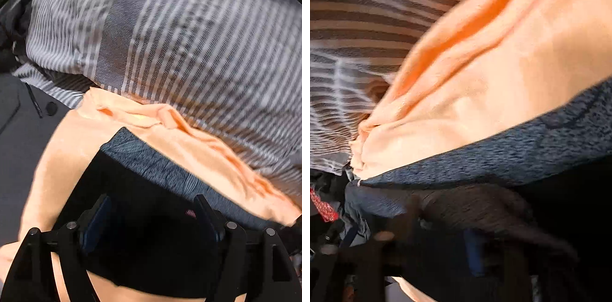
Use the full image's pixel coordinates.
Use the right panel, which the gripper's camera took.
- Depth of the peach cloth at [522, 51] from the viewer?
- About 9.3 cm from the camera.
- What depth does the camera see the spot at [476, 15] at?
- The depth is 9.3 cm.
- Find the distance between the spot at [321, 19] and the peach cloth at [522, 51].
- Approximately 11.9 cm.
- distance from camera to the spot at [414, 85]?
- Its depth is about 14.4 cm.
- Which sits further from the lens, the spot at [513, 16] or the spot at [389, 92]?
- It's the spot at [389, 92].
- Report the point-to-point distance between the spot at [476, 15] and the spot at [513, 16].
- Straight line: 2.2 cm.
